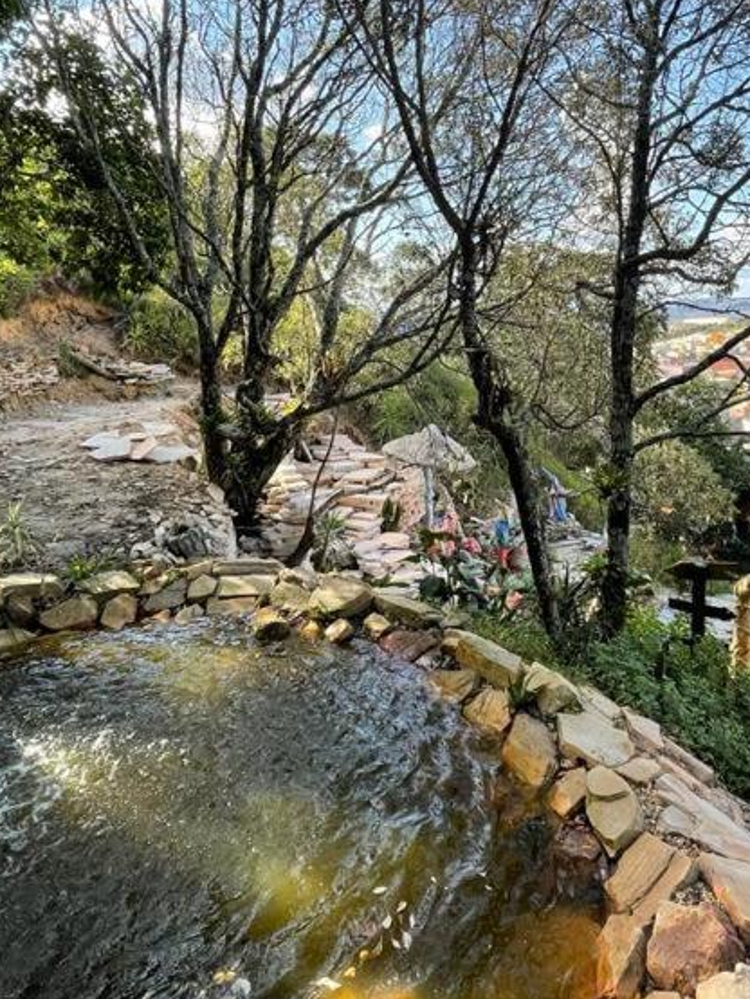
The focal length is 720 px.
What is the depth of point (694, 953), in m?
2.16
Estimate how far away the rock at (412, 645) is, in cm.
434.4
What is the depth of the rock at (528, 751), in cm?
325.9
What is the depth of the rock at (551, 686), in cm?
353.3
